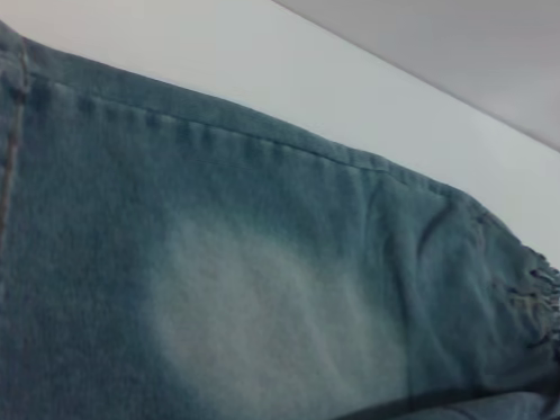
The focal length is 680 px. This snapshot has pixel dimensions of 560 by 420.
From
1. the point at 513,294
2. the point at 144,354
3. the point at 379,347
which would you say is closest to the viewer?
the point at 144,354

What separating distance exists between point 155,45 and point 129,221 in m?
0.10

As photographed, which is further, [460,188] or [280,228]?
[460,188]

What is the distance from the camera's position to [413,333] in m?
0.41

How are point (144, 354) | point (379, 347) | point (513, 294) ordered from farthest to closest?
point (513, 294), point (379, 347), point (144, 354)

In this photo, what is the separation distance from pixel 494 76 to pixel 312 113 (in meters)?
0.22

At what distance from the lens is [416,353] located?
1.320 feet

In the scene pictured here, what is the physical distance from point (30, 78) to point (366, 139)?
0.25 metres

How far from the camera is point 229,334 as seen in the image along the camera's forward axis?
0.971ft

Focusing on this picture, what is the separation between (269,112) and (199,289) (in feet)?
0.45

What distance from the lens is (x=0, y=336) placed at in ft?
0.72

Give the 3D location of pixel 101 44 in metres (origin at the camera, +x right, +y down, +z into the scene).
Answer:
(-0.081, -0.075, 0.310)

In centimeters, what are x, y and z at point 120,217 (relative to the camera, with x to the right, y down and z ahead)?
(-6.5, 0.3, 27.5)

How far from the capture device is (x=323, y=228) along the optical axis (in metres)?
0.38

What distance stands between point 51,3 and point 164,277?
0.13m

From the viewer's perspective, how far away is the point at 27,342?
8.86 inches

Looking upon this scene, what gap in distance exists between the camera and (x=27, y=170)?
0.821ft

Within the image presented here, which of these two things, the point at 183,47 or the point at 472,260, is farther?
the point at 472,260

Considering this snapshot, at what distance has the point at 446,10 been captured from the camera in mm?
472

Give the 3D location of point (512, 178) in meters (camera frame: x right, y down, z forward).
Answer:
(0.211, -0.029, 0.641)

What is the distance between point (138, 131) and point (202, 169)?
0.04 metres

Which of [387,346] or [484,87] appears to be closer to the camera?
[387,346]

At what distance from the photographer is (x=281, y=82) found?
0.41 meters
